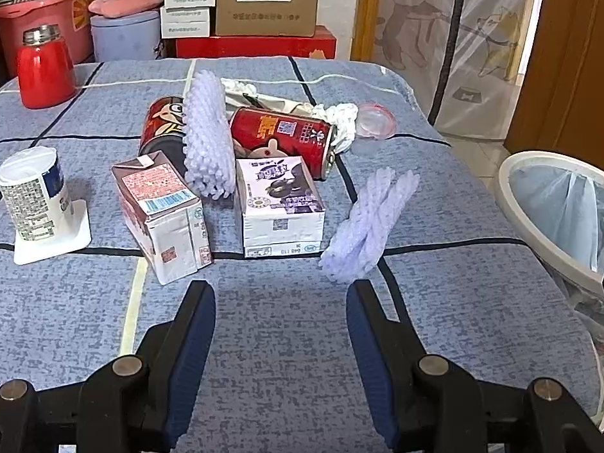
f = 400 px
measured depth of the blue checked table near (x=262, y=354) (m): 0.193
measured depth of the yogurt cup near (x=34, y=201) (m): 0.220
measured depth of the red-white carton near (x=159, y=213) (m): 0.205
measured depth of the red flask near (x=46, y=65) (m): 0.424
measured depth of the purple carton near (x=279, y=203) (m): 0.244
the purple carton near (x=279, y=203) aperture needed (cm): 5.3
